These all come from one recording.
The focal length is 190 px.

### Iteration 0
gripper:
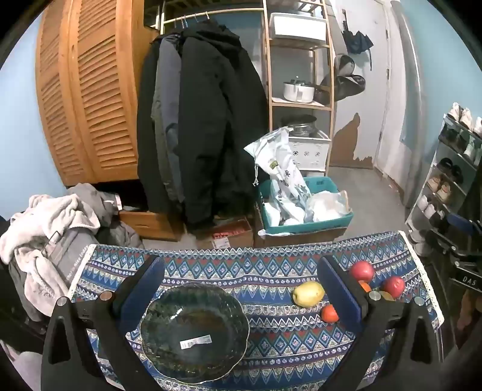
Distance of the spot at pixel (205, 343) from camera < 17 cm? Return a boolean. false
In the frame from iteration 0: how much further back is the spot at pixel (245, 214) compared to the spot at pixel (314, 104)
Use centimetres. 24 cm more distance.
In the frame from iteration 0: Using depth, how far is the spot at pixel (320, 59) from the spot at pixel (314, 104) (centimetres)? Just about 38 cm.

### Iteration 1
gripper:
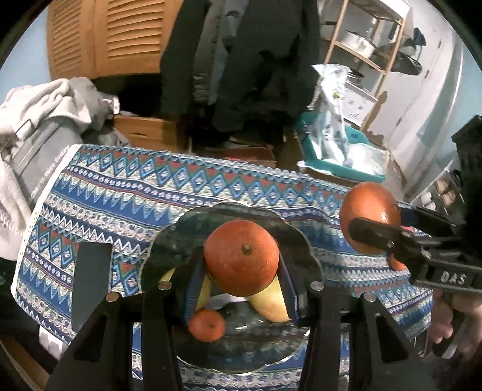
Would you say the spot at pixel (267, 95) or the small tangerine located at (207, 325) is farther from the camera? The spot at pixel (267, 95) is more distant.
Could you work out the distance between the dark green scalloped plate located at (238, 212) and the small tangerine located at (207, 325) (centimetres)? About 19 cm.
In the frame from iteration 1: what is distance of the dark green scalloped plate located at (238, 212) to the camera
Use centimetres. It's 32 cm away.
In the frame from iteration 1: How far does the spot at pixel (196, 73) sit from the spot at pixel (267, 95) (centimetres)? Best guess: 24 cm.
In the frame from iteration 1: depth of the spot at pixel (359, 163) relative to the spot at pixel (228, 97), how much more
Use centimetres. Around 11 cm deeper.
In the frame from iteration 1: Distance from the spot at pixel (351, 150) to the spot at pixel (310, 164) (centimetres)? Roughly 19 cm.
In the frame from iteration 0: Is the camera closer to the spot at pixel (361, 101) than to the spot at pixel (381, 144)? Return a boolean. true
